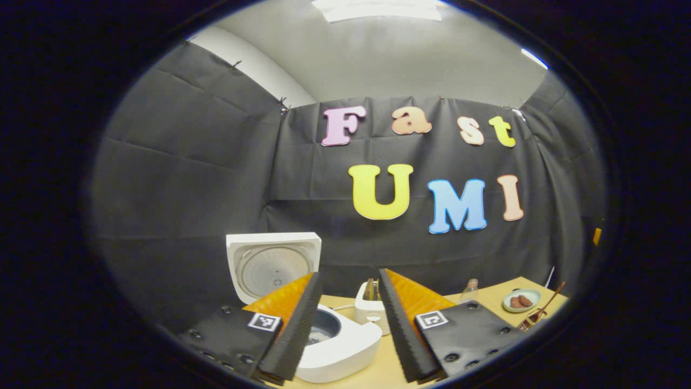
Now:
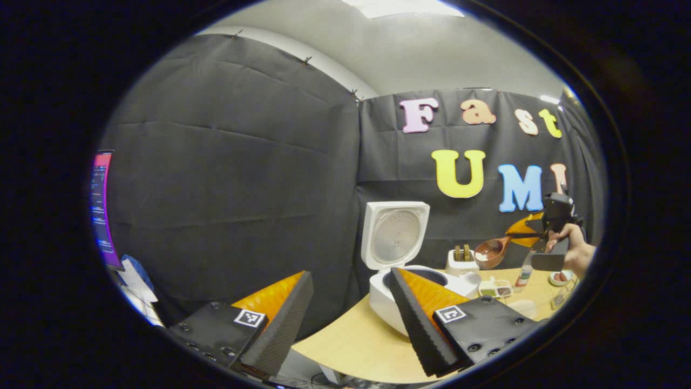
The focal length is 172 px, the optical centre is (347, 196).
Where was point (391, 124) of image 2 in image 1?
[310, 136]
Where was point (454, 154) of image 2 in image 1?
[375, 170]
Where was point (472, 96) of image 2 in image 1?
[408, 103]
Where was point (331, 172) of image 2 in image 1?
[235, 190]
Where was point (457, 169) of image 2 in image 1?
[377, 187]
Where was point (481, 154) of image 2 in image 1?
[409, 169]
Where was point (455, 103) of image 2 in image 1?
[386, 111]
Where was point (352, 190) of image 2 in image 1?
[259, 210]
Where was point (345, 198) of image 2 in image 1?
[251, 218]
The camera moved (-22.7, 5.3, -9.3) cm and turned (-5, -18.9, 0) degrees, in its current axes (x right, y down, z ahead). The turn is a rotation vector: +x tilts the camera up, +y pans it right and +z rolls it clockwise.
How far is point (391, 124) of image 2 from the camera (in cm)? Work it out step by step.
Same point in image 1: (310, 136)
Lens distortion: too large to triangulate
Estimated depth ≈ 118.1 cm
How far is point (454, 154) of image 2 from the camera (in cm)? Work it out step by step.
Same point in image 1: (375, 170)
Lens distortion: too large to triangulate
Estimated depth ≈ 89.6 cm
